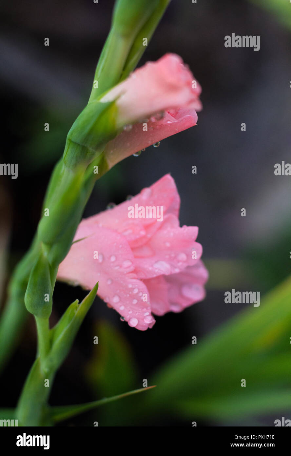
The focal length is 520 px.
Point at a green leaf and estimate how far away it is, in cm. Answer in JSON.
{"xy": [89, 405], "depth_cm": 24.4}
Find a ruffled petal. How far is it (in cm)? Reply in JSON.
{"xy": [109, 274], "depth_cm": 23.3}
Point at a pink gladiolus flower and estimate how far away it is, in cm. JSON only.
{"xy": [140, 256], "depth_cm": 23.3}
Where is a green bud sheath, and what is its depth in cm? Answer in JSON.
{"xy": [39, 289], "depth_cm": 22.2}
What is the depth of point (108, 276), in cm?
23.4
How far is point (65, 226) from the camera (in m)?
0.219
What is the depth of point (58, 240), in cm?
22.2
